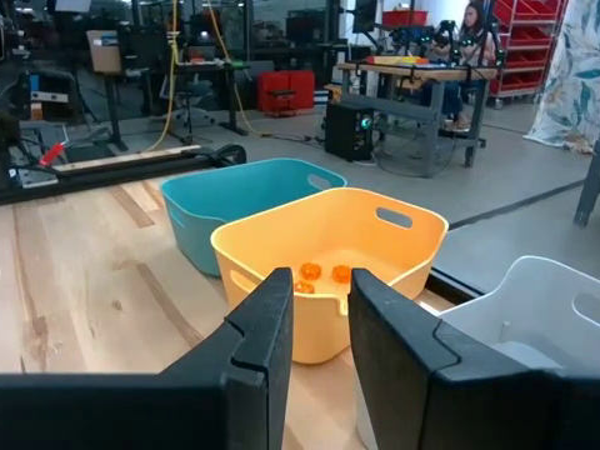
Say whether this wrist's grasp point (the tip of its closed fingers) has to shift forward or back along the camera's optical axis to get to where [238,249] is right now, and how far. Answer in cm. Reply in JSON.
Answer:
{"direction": "forward", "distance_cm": 27.2}

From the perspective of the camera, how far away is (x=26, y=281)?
42.5cm

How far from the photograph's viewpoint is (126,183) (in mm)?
712

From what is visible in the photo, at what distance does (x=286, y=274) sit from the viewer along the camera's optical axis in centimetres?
10.1

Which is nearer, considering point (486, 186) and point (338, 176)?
point (338, 176)

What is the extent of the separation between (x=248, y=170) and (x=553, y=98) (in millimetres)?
4921

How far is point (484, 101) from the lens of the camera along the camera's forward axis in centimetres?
346.7

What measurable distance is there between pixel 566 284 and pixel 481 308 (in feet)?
0.219

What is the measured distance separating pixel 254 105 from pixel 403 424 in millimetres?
5630

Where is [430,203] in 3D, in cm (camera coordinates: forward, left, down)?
(290.5, -92.1, -15.5)

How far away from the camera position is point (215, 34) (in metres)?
4.504

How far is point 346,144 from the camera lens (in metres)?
3.819

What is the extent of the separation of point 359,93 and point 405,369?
4.370m

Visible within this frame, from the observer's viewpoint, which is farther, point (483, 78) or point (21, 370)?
point (483, 78)

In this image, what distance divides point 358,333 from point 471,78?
3624 millimetres

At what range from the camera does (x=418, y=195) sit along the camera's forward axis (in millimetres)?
3061

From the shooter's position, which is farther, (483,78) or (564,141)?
(564,141)

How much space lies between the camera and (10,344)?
0.338 metres

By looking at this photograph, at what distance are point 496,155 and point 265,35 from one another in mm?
2988

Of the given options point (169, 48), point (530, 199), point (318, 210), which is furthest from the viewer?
point (169, 48)

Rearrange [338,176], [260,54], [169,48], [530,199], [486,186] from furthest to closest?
[260,54]
[169,48]
[486,186]
[530,199]
[338,176]

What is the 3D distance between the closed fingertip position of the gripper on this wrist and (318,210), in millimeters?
342

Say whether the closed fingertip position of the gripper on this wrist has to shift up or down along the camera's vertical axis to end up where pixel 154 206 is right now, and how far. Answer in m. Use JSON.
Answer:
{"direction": "up", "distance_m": 0.046}

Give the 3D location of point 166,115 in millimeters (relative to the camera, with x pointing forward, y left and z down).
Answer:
(4693, 1551, -1273)

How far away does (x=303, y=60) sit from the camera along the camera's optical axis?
17.477ft

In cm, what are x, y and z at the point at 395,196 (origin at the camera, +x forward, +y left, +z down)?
(302.6, -70.2, -20.8)

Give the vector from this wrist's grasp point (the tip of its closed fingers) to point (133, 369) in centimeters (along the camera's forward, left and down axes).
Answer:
(20.8, 14.0, 9.6)
